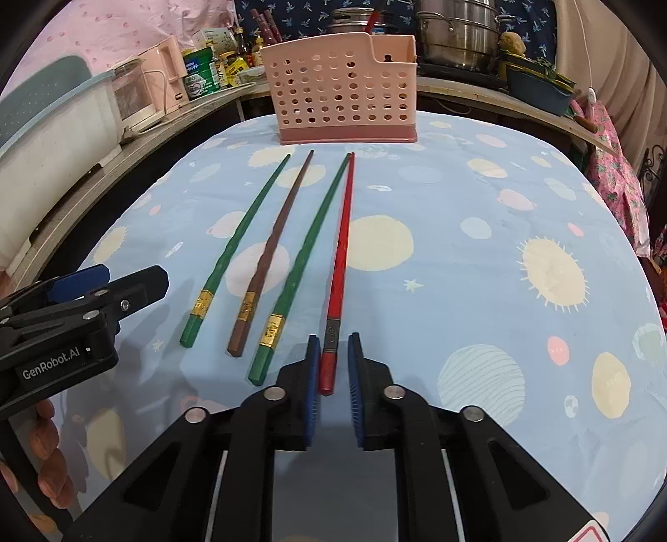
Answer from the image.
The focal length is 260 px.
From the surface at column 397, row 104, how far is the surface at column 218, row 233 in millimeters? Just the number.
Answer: 246
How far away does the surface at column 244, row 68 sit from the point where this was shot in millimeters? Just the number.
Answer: 718
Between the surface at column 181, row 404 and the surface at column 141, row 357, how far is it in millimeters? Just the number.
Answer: 53
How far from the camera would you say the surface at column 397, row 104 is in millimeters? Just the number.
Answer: 249
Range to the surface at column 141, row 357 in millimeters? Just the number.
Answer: 134
